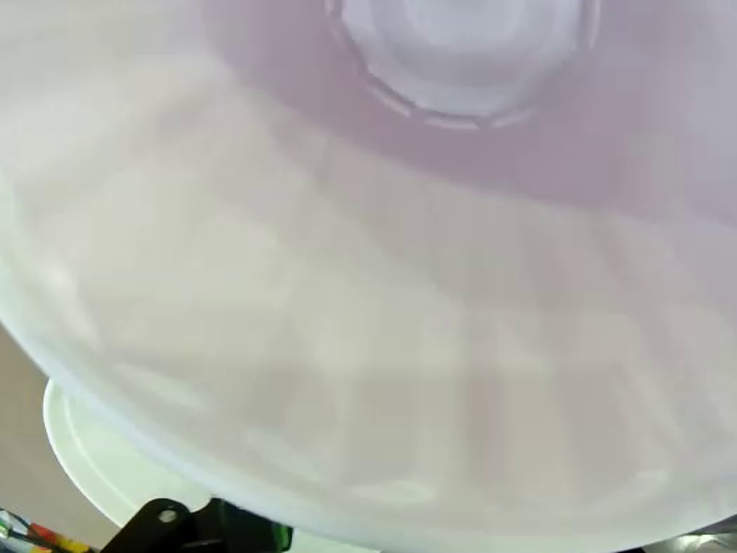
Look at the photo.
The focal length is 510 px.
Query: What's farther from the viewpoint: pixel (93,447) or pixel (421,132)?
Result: pixel (93,447)
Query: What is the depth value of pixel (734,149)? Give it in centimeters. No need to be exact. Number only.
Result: 10
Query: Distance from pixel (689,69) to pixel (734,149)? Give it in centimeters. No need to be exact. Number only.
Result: 2
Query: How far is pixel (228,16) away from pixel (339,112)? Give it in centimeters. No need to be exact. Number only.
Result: 4
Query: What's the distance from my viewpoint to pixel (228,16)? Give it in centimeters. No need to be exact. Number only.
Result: 11
